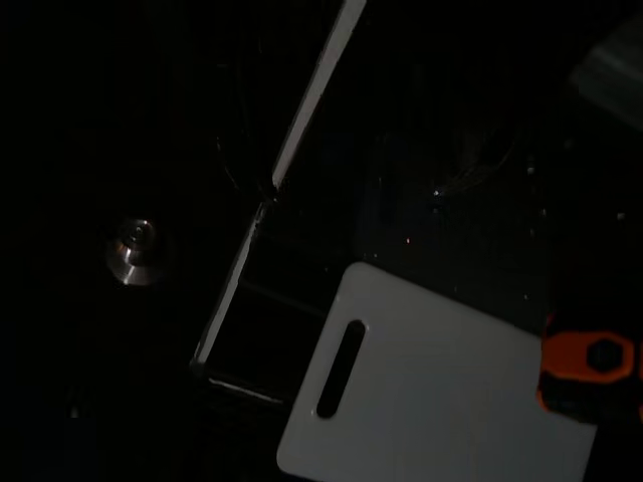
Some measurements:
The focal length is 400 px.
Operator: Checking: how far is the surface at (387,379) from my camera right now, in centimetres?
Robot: Roughly 32.1 centimetres
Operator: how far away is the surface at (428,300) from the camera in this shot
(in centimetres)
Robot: Roughly 32.2 centimetres
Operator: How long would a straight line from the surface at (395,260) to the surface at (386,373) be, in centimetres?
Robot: Roughly 9.2 centimetres
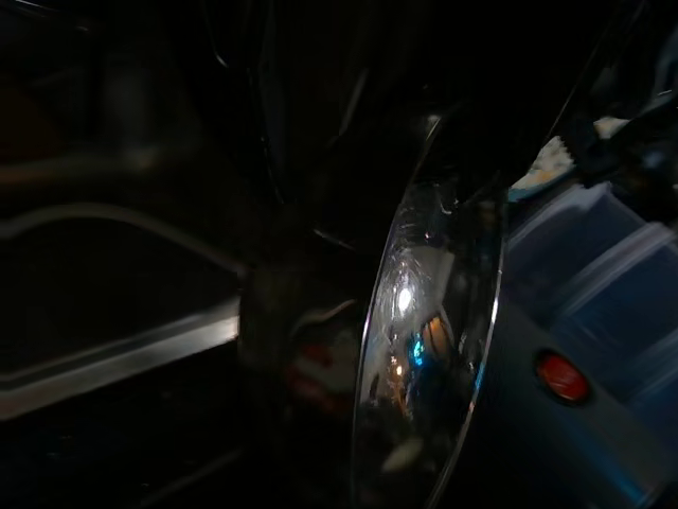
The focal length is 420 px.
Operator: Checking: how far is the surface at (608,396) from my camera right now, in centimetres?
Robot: Roughly 31.8 centimetres
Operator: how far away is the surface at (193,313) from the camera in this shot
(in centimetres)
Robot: Roughly 36.4 centimetres
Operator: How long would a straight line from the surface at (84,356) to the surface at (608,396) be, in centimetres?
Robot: Roughly 40.1 centimetres
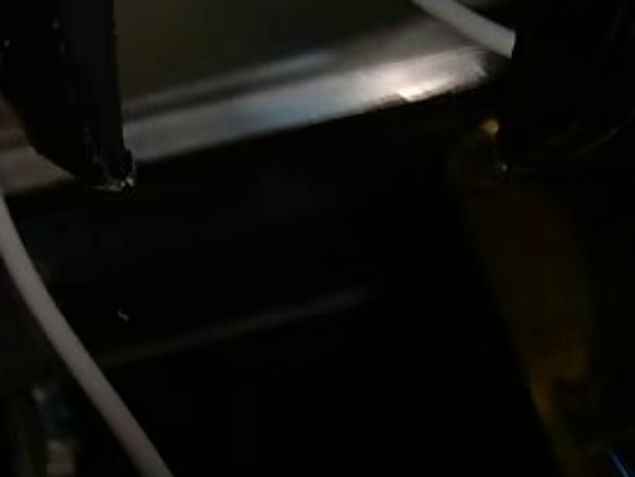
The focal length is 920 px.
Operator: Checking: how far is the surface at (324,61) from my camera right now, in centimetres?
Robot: Roughly 44.3 centimetres
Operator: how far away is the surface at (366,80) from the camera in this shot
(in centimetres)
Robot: Roughly 45.1 centimetres
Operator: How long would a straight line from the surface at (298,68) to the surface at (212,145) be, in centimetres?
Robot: Roughly 5.6 centimetres
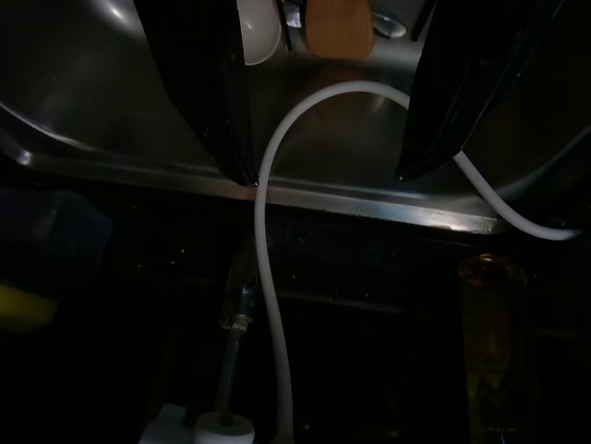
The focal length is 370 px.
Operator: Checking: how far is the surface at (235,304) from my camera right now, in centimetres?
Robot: Roughly 36.5 centimetres
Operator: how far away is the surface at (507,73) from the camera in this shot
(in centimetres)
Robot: Roughly 6.0 centimetres
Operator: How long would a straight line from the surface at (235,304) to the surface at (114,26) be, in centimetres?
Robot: Roughly 35.1 centimetres
